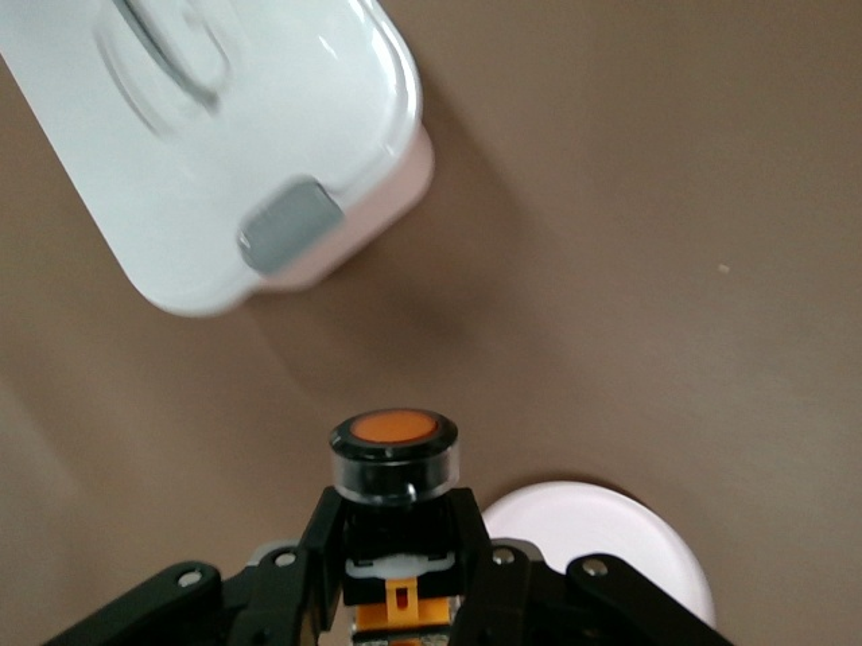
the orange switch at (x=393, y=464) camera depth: 0.121m
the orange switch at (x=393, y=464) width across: 0.031m
